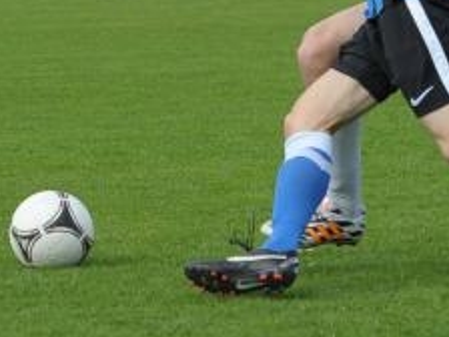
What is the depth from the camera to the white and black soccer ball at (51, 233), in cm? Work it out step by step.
Opposite edges: (7, 229), (95, 229)
Real size across the view ≈ 31.7 cm
Size in the image = 95 - 7 = 88 px
Focal length ≈ 2030 px
Depth = focal length × real size / size in the image = 2030 × 31.7 / 88 = 731.3 cm
